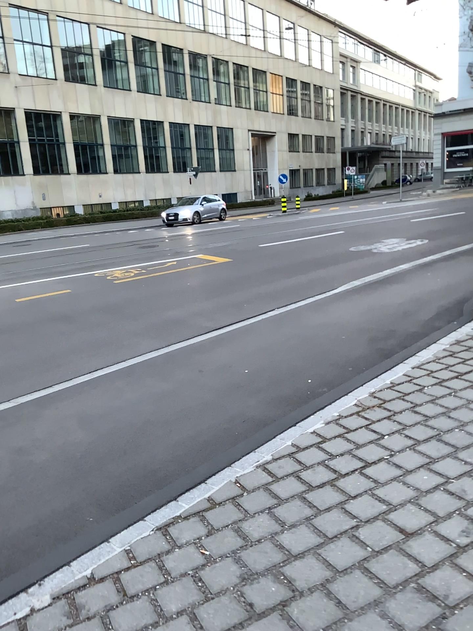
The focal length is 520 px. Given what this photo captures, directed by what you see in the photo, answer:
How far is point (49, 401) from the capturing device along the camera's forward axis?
15.0 feet

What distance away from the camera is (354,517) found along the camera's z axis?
2.49 meters

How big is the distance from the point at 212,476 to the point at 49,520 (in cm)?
90

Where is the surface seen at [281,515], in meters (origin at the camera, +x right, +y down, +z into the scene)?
(0.23, 1.02, 2.59)

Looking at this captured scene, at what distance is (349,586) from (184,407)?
2211mm

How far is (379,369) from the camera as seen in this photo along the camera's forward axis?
14.5 feet

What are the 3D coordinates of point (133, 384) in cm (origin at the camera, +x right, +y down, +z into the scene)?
(-92, 68, 471)

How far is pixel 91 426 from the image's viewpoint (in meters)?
3.91

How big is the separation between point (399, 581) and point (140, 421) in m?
2.30

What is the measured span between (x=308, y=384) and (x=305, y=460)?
4.03 feet

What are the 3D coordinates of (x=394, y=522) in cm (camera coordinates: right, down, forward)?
(73, 98, 241)

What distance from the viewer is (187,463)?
3.21 metres

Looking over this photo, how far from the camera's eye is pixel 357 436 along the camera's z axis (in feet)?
10.8

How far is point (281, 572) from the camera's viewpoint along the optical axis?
220 cm

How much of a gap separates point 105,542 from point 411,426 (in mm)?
1951

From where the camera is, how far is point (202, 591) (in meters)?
2.15

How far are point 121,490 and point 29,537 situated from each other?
53 cm

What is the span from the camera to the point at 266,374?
457 centimetres
